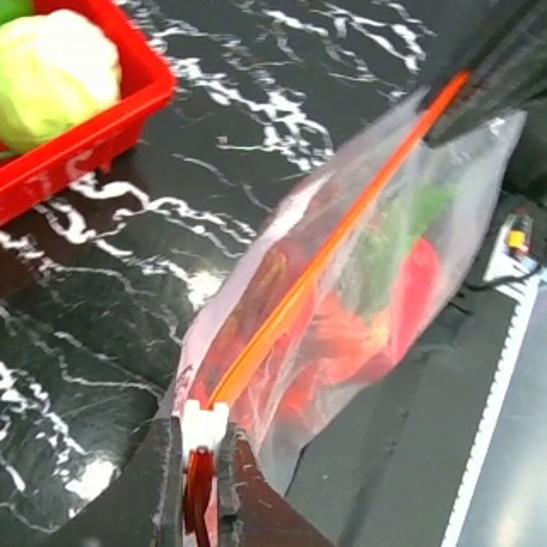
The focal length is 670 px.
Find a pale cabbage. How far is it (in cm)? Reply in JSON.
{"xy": [50, 72], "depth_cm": 42.3}
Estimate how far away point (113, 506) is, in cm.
9.7
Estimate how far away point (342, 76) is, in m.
0.594
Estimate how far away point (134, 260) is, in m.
0.496
